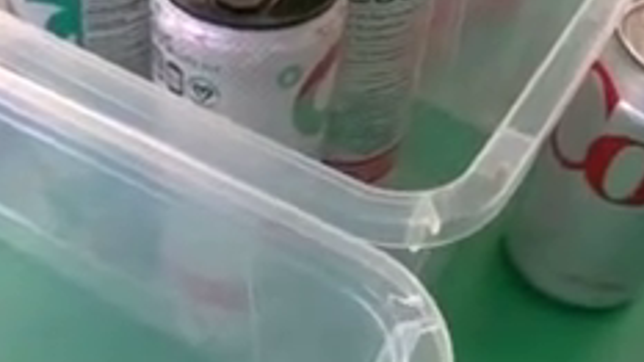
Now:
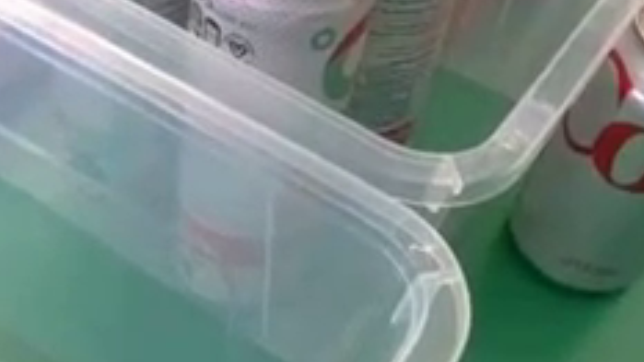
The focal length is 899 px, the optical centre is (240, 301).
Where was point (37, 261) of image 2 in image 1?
[17, 317]
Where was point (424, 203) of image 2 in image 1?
[402, 244]
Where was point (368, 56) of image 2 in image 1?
[344, 85]
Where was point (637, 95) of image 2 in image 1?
[625, 106]
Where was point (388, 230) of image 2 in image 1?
[365, 278]
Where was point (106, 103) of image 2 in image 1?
[67, 159]
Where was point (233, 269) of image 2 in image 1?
[212, 320]
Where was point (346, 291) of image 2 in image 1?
[327, 341]
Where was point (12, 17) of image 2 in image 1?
out of view
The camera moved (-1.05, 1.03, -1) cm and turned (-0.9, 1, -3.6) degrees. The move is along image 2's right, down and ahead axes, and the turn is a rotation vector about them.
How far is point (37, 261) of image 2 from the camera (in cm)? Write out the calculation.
In image 1: (17, 317)
Lens distortion: small
Without the rotation = (17, 317) rotated by (0.9, -1, 3.6) degrees = (0, 288)
Shift in x = 0 - 37 = -37 px
Pixels from centre = 0 - 240 = -240 px
Depth = (focal length * move right - pixels from centre * move ahead) / shift = (899 * (-1.05) - (-240) * (-1)) / (-37) = (-943.95 - 240) / (-37) = -1183.95 / (-37) = 32.0 cm
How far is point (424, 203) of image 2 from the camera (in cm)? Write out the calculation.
In image 1: (402, 244)
Lens distortion: small
Without the rotation = (402, 244) rotated by (0.9, -1, 3.6) degrees = (390, 240)
Shift in y = 240 - 203 = 37 px
Pixels from centre = 240 - 301 = -61 px
Depth = (focal length * move down - pixels from centre * move ahead) / shift = (899 * 1.03 - (-61) * (-1)) / 37 = (925.97 - 61) / 37 = 864.97 / 37 = 23.4 cm
